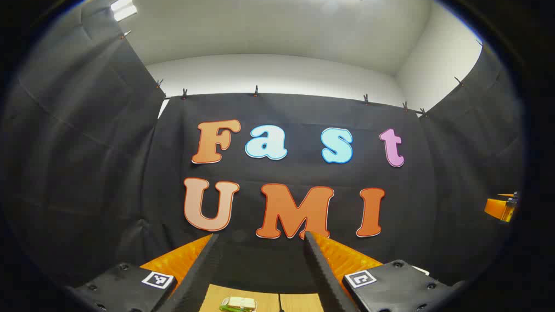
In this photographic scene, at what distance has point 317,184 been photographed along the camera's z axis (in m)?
0.77

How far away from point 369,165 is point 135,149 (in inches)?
47.87

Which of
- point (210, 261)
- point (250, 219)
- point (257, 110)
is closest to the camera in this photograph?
point (210, 261)

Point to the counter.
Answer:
[298, 307]

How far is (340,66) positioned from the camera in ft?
6.74

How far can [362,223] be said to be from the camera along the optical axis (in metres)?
0.72

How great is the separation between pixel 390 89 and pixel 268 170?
2401 mm

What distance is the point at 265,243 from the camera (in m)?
0.69

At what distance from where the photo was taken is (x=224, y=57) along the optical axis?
2038 millimetres

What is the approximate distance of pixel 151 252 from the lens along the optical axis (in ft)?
1.97

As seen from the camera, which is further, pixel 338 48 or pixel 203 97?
pixel 338 48

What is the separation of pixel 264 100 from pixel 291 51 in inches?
66.01

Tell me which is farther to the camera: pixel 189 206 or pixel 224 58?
pixel 224 58

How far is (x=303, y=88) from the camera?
1.92 metres

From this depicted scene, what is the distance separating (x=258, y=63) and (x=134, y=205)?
2.26 metres

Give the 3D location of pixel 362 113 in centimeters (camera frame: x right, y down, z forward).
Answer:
(51.7, -28.4, 93.3)

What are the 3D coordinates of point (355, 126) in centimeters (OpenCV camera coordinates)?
(44.1, -18.6, 89.4)

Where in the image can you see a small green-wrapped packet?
(239,304)

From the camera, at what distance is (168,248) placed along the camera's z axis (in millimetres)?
665
